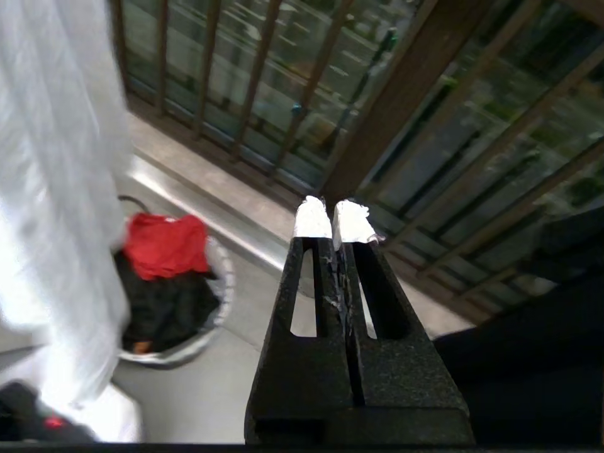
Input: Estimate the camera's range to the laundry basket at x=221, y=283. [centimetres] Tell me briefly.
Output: Relative to the camera, the laundry basket at x=221, y=283 sits at a depth of 96.4 centimetres.
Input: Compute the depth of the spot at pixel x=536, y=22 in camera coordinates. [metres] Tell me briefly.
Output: Looking through the camera, the spot at pixel x=536, y=22 is about 0.617 metres away.
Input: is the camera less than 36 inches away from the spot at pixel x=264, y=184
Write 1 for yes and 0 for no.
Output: 0
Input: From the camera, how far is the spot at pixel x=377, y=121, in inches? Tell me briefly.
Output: The estimated depth of the spot at pixel x=377, y=121 from the camera is 33.9 inches.
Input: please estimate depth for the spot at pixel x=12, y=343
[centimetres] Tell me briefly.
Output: The distance between the lens and the spot at pixel x=12, y=343 is 104.8 centimetres.
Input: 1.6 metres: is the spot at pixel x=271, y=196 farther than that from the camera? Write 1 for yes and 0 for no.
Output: 0
